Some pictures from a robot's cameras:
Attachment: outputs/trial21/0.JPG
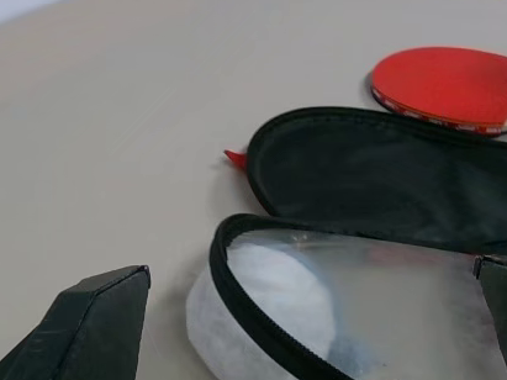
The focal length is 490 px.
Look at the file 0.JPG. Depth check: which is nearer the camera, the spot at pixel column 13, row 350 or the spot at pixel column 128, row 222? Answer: The spot at pixel column 13, row 350
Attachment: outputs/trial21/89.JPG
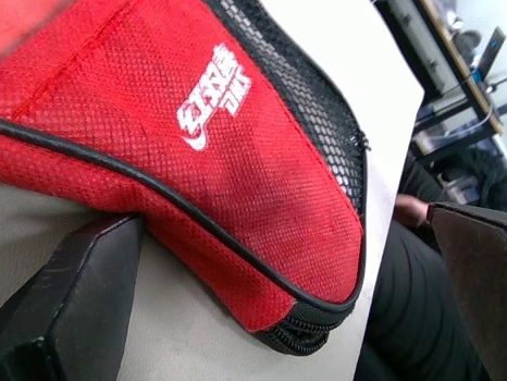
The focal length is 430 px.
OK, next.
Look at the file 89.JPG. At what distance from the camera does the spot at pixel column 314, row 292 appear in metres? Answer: 0.126 metres
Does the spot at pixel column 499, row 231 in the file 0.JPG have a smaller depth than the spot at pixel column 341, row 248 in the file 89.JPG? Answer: No
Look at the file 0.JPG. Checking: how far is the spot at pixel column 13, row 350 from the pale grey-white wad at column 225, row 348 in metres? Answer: 0.123 metres
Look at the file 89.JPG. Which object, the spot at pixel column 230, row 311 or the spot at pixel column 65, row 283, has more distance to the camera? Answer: The spot at pixel column 230, row 311
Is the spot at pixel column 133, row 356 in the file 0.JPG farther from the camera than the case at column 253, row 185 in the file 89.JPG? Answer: No
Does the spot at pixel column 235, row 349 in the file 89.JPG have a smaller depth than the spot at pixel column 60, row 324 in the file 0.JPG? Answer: No
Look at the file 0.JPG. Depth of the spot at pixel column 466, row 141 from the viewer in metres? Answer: 0.337 metres
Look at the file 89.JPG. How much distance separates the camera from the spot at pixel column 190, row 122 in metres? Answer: 0.109 metres
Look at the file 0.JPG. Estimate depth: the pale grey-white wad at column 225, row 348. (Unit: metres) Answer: 0.182 metres
